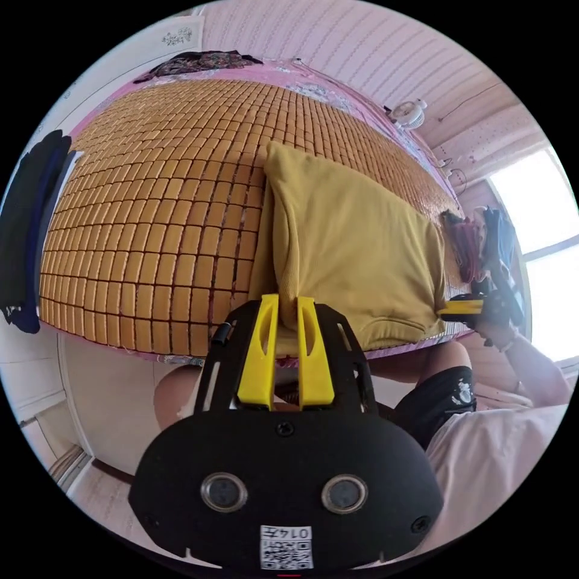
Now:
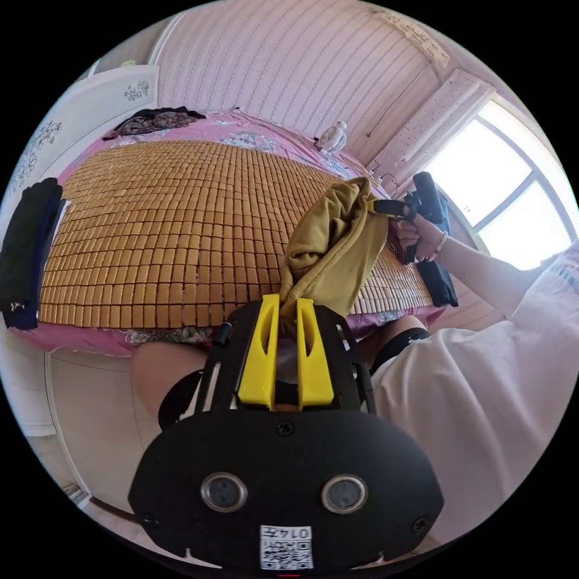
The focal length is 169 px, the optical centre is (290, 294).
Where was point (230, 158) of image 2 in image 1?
[303, 108]
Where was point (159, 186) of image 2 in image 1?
[210, 128]
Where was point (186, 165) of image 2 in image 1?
[248, 106]
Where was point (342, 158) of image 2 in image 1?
[412, 137]
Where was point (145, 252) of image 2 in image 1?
[187, 230]
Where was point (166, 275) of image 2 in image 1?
[224, 275]
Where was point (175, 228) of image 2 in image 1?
[237, 195]
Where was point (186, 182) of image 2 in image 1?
[250, 127]
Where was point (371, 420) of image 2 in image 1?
on the gripper
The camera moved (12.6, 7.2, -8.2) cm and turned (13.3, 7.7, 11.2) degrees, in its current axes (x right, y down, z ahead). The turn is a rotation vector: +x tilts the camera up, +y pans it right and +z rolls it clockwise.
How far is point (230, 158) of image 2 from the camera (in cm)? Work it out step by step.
Match in image 1: (303, 108)
Lens distortion: too large to triangulate
Estimated depth: about 51.3 cm
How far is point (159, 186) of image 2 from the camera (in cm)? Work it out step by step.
Match in image 1: (210, 128)
Lens distortion: too large to triangulate
Estimated depth: about 32.8 cm
